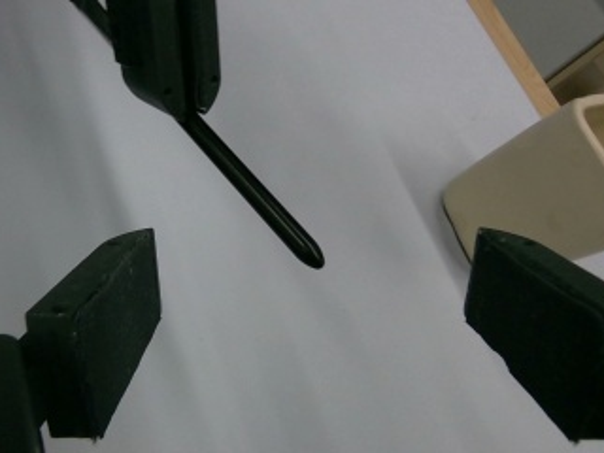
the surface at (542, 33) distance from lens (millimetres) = 1331
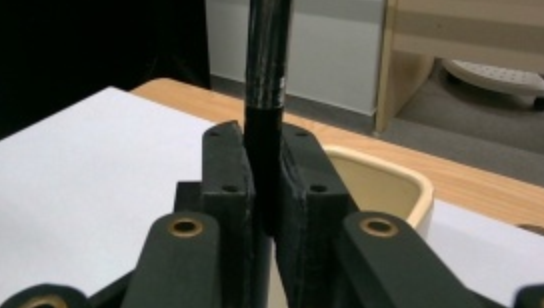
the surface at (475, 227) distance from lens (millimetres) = 381
